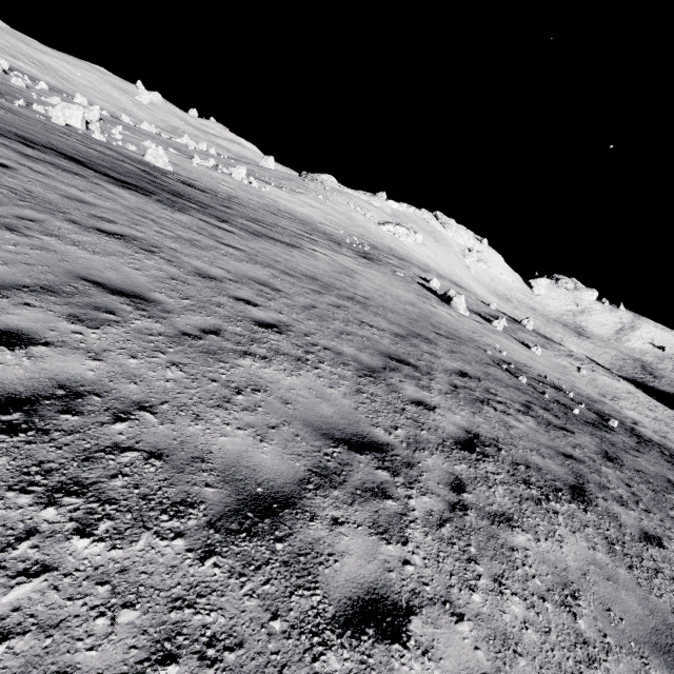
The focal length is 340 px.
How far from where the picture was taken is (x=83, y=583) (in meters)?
1.89

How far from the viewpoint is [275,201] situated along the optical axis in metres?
35.2

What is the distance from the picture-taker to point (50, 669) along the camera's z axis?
1.56m

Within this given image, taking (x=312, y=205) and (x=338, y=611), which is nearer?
(x=338, y=611)

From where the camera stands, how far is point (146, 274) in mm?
6070

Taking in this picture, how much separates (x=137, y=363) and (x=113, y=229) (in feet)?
17.7

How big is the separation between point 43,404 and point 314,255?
1657 centimetres

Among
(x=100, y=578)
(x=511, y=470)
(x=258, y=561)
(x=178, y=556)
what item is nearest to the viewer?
(x=100, y=578)

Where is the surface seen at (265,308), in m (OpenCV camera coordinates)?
(-1.53, -0.62, 7.25)

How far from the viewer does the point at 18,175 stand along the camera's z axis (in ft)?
26.1

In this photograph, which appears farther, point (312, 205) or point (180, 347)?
point (312, 205)

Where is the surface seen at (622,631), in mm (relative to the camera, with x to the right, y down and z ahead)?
(2870, 2955, 3383)

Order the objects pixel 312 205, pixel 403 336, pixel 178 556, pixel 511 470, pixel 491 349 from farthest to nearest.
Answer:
pixel 312 205
pixel 491 349
pixel 403 336
pixel 511 470
pixel 178 556

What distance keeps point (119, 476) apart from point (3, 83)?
3931 centimetres

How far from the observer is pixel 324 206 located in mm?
50688

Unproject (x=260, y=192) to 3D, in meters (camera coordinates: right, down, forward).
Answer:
(-8.29, -15.72, 36.59)

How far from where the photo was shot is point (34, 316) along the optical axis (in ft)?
12.1

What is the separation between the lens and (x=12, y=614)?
5.46ft

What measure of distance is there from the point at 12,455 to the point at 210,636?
1.80 m

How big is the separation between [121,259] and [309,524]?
5809 millimetres

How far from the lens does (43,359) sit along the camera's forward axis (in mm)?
3203

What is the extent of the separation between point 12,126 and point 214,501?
18.2m

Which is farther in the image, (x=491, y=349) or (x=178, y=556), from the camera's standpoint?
(x=491, y=349)
